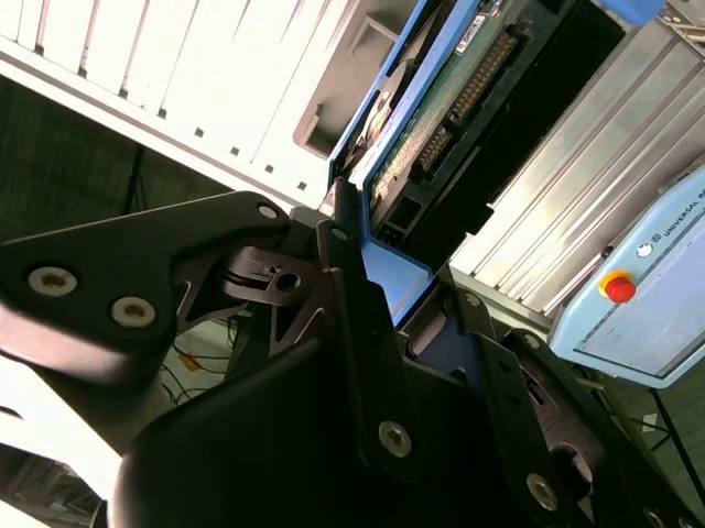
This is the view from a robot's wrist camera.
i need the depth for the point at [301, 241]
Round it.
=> Approximately 12 cm.
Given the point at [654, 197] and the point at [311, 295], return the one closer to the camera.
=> Closer: the point at [311, 295]
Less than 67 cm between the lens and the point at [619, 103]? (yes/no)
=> Yes.
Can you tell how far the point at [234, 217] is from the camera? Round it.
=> Looks like 10 cm.
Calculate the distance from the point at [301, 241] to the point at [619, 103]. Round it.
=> roughly 45 cm
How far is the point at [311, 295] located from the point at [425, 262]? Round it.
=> Just about 5 cm.
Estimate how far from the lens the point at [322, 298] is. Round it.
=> It's about 10 cm away.
